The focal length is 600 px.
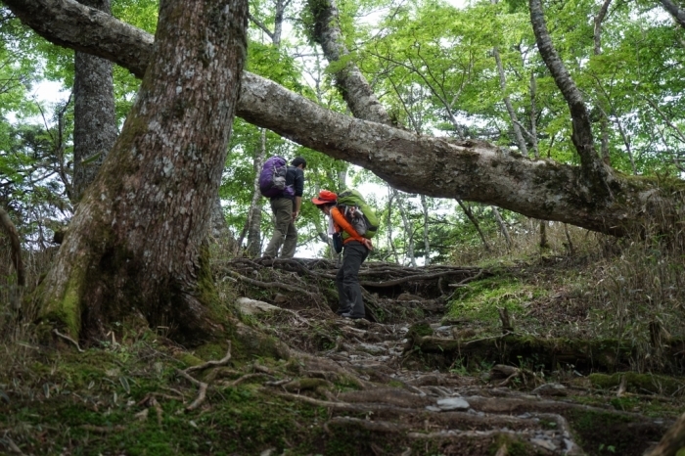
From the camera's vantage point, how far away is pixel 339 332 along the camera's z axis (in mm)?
6922

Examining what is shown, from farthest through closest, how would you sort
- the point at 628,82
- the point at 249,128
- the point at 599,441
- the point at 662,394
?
1. the point at 249,128
2. the point at 628,82
3. the point at 662,394
4. the point at 599,441

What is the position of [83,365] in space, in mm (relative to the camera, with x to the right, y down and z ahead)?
(-1407, 747, 3287)

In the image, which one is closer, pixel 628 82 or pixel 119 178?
pixel 119 178

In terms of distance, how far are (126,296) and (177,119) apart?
1.24 metres

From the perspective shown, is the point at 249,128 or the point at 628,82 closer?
the point at 628,82

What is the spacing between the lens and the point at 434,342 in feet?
17.2

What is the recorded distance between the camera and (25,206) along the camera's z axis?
5.63m

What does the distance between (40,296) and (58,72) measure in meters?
14.7

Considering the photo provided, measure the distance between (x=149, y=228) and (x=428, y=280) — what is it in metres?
6.59

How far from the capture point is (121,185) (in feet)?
13.1

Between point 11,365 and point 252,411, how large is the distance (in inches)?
47.6

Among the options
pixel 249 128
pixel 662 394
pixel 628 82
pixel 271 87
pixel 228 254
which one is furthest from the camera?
pixel 249 128

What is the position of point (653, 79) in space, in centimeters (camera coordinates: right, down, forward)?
(765, -365, 1490)

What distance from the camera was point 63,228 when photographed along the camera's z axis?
5.44 metres

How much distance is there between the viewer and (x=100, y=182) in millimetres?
4070

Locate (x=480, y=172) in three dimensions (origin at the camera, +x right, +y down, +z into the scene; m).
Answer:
(1.72, -0.69, 7.53)

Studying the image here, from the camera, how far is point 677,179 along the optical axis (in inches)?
301

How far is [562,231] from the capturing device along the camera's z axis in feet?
34.1

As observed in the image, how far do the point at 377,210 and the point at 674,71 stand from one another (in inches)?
479

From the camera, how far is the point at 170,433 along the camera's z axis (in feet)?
9.38

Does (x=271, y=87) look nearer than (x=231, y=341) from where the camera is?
No

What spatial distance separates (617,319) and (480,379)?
1.38 metres
